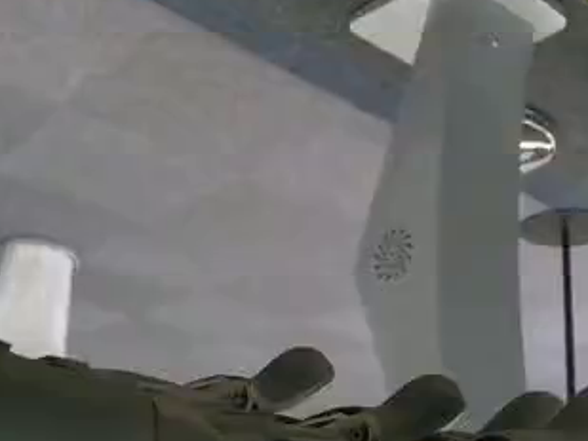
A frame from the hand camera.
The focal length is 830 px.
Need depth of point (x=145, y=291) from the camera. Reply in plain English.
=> The z-distance from the camera to point (x=145, y=291) is 325.0 cm.
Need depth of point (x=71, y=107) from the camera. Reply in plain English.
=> The z-distance from the camera to point (x=71, y=107) is 201.5 cm.
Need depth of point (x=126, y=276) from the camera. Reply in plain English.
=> The z-distance from the camera to point (x=126, y=276) is 311.2 cm.
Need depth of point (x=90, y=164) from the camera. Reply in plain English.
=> The z-distance from the camera to point (x=90, y=164) is 229.0 cm.
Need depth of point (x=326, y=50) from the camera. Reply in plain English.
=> The z-distance from the camera to point (x=326, y=50) is 171.3 cm.
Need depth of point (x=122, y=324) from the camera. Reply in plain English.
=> The z-distance from the camera to point (x=122, y=324) is 362.5 cm.
